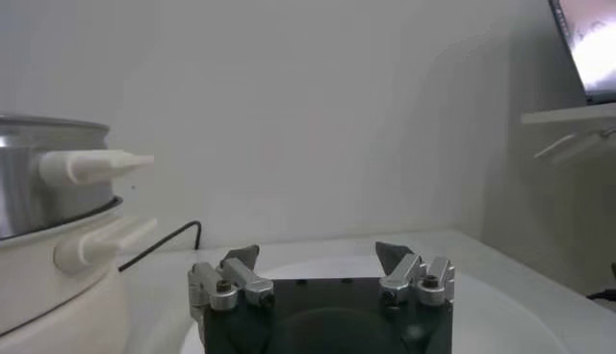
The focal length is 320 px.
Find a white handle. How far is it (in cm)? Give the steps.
Location: (78, 167)
Edge pixels: (95, 150), (96, 182)
Size in pixels = √((96 − 95)² + (182 − 150)²) = 32 px
Actual size ≈ 2.2 cm
Depth = focal length × actual size / size in pixels = 320 × 2.2 / 32 = 22.0 cm
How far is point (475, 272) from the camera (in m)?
0.436
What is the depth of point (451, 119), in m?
0.604
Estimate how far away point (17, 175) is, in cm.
20.0
